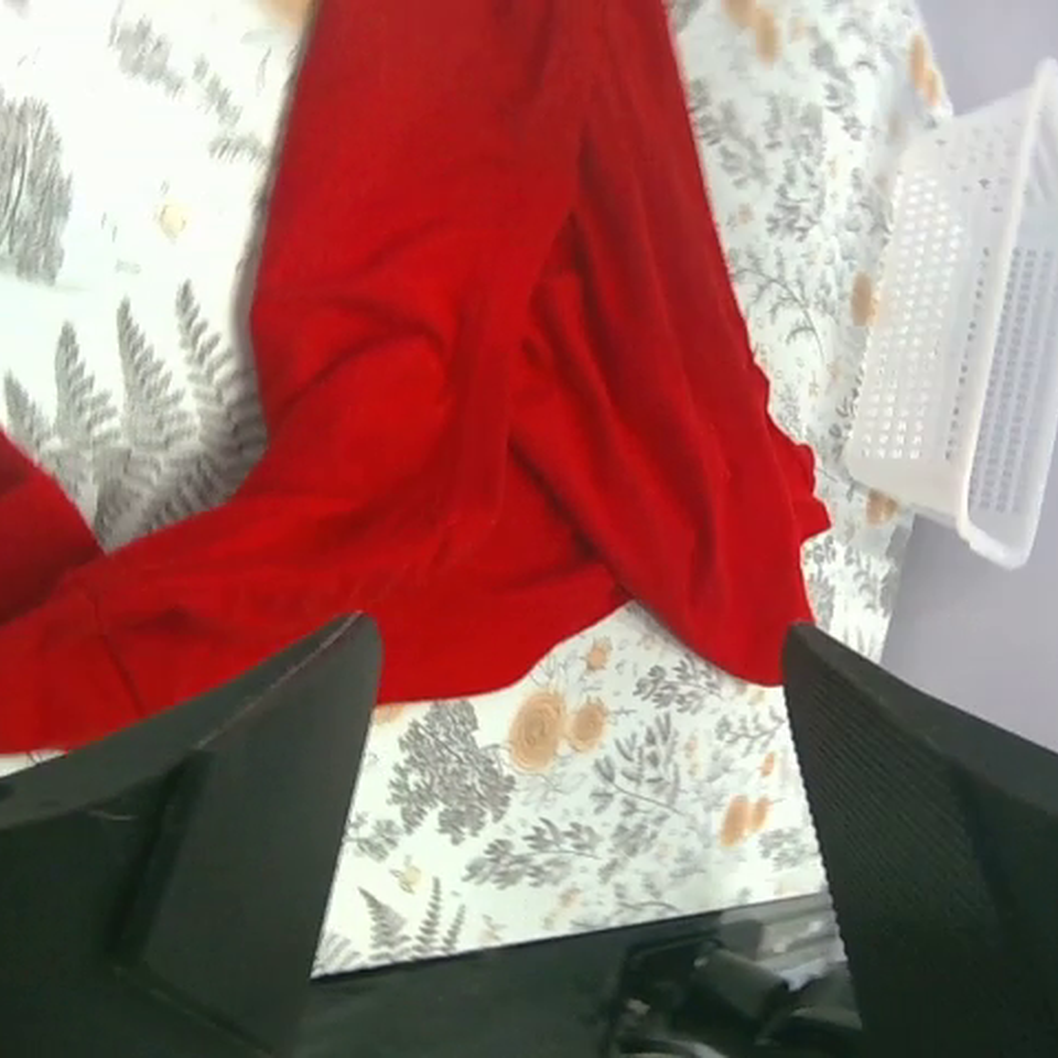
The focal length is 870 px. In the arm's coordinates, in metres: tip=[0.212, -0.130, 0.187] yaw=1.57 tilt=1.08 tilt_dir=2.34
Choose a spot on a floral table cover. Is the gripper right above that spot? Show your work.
Floral table cover: pixel (84, 142)
Where the gripper would land: (165, 538)
Gap right in the picture ≈ 0.007 m, ignoring height (the point only appears left of the landing spot because of the viewpoint)
Gap up in the picture ≈ 0.105 m
Picture right, in the arm's axes = (cos(yaw), sin(yaw)) = (cos(1.57), sin(1.57)) = (0.001, 1.000)
Picture up, in the arm's axes = (-sin(yaw), cos(yaw)) = (-1.000, 0.001)
Move = gap right × picture right + gap up × picture up = 0.007 × (0.001, 1.000) + 0.105 × (-1.000, 0.001) = (-0.105, 0.007) m
New position = tip + move = (0.212, -0.130) + (-0.105, 0.007) = (0.107, -0.123) m
Length of the move = √((-0.105)² + 0.007²) = 0.105 m
Lined up (within 0.02 m)? 0.105 ≥ 0.02, so no
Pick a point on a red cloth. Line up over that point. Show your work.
Red cloth: pixel (525, 439)
Where the gripper would land: (165, 538)
Gap right in the picture ≈ 0.171 m
Gap up in the picture ≈ 0.011 m
Picture right, in the arm's axes = (cos(yaw), sin(yaw)) = (cos(1.57), sin(1.57)) = (0.001, 1.000)
Picture up, in the arm's axes = (-sin(yaw), cos(yaw)) = (-1.000, 0.001)
Move = gap right × picture right + gap up × picture up = 0.171 × (0.001, 1.000) + 0.011 × (-1.000, 0.001) = (-0.011, 0.171) m
New position = tip + move = (0.212, -0.130) + (-0.011, 0.171) = (0.201, 0.041) m
Length of the move = √((-0.011)² + 0.171²) = 0.171 m
Lined up before moving (within 0.02 m)? 0.171 ≥ 0.02, so no
